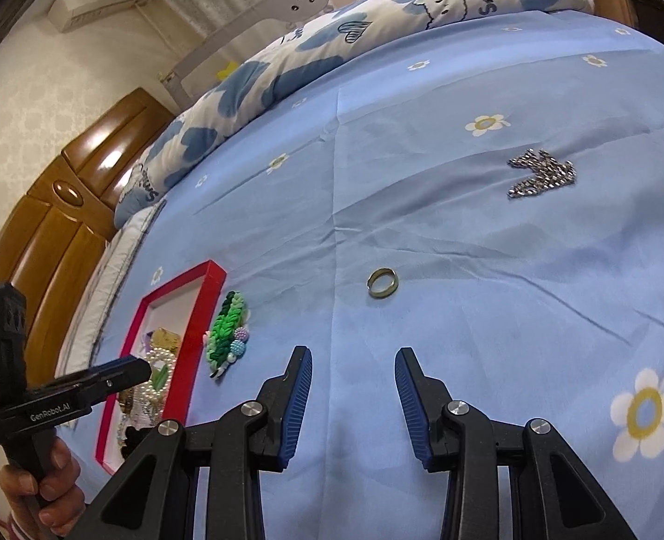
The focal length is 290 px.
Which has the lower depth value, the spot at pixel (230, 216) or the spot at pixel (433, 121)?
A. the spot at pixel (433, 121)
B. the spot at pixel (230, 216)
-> A. the spot at pixel (433, 121)
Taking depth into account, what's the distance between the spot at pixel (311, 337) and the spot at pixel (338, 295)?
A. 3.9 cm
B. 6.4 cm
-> A. 3.9 cm
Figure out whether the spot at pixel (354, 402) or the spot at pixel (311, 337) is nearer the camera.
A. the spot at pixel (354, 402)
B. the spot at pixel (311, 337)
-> A. the spot at pixel (354, 402)
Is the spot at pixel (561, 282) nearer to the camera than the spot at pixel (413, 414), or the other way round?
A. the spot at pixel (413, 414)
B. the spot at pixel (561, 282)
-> A. the spot at pixel (413, 414)
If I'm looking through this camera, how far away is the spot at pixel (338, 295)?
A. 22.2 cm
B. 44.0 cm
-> A. 22.2 cm
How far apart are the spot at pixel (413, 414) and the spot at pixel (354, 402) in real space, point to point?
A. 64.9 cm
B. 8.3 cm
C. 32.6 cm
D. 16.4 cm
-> B. 8.3 cm
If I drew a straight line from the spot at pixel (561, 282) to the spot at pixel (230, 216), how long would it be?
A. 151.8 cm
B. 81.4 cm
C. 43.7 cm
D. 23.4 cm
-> C. 43.7 cm
